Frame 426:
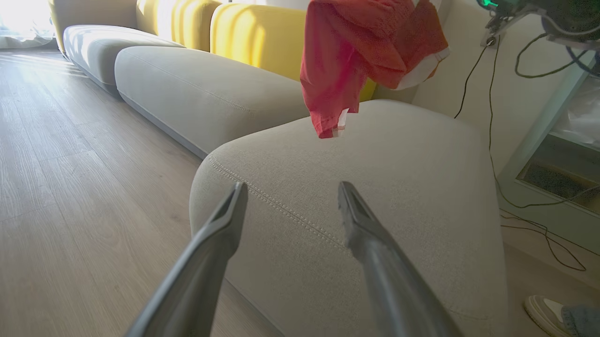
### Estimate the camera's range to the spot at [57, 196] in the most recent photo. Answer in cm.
71.8 centimetres

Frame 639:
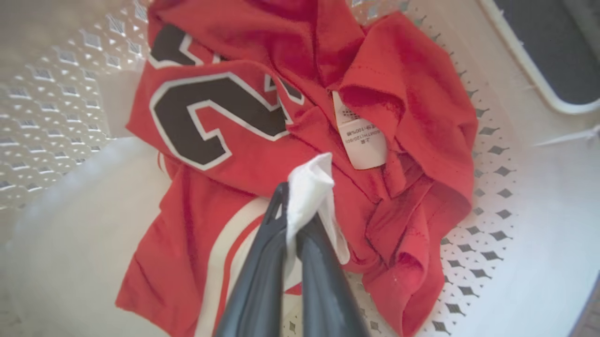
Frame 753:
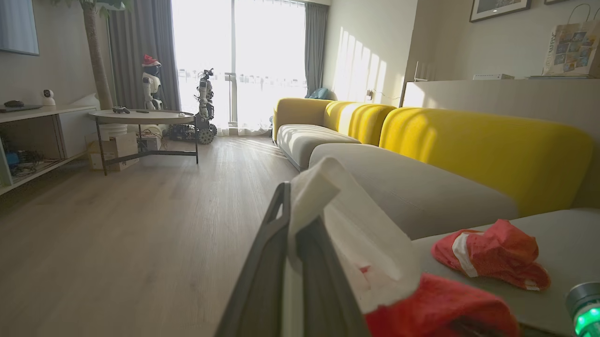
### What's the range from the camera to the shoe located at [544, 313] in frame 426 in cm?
59.5 centimetres

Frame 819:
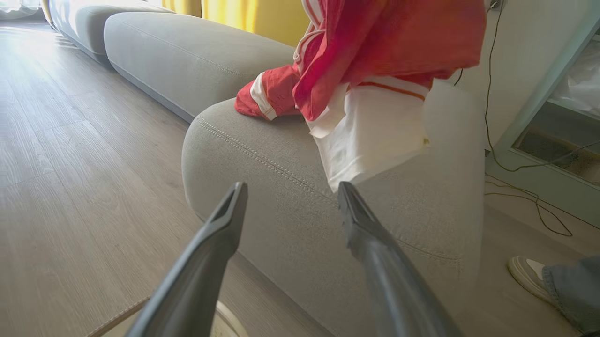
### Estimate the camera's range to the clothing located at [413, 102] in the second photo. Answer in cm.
14.0 centimetres

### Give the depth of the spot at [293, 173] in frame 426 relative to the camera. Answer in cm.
40.6 centimetres

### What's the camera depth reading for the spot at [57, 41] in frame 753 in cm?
194.0 centimetres

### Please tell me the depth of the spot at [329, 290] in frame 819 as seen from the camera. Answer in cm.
35.3 centimetres

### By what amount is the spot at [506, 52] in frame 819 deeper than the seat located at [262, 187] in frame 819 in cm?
68.2 centimetres

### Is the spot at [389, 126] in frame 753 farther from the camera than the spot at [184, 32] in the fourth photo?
Yep

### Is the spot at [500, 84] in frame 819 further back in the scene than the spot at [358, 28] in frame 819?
Yep

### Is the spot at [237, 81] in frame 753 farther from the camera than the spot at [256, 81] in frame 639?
Yep

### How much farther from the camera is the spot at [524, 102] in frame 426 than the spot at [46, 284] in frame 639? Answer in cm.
94.6 centimetres

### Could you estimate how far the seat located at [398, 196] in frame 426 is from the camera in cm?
38.8 centimetres

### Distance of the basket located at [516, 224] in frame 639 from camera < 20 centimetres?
Yep

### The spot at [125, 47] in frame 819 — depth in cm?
109.4 centimetres

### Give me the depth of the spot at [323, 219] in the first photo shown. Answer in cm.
34.4 centimetres

